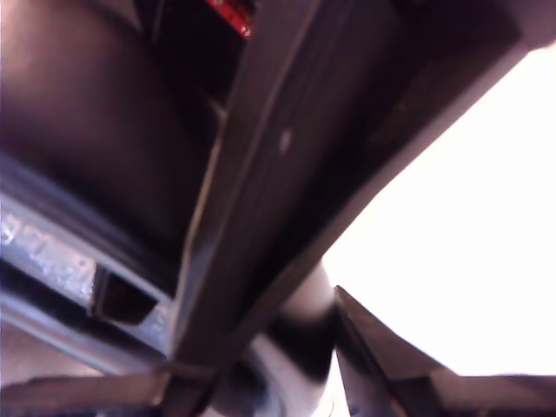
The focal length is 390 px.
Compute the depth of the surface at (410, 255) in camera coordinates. 0.263 m
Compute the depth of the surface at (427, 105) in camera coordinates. 0.060 m
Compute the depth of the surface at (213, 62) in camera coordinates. 0.084 m
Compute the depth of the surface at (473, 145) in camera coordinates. 0.317 m
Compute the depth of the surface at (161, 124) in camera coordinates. 0.072 m
